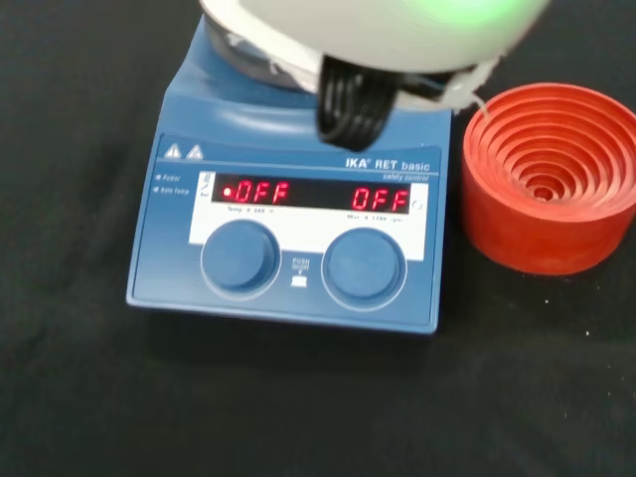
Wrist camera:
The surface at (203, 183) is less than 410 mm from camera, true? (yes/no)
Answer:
Yes.
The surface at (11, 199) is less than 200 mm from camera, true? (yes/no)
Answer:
No.
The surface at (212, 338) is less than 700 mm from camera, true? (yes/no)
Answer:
Yes.
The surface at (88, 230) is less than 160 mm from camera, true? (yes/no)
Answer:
No.
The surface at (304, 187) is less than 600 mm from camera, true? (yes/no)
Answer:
Yes.
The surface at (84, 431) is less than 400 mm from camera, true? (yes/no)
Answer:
Yes.
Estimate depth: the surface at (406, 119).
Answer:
The surface at (406, 119) has a depth from the camera of 324 mm.
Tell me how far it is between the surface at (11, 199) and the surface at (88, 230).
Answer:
The distance separating the surface at (11, 199) and the surface at (88, 230) is roughly 61 mm.
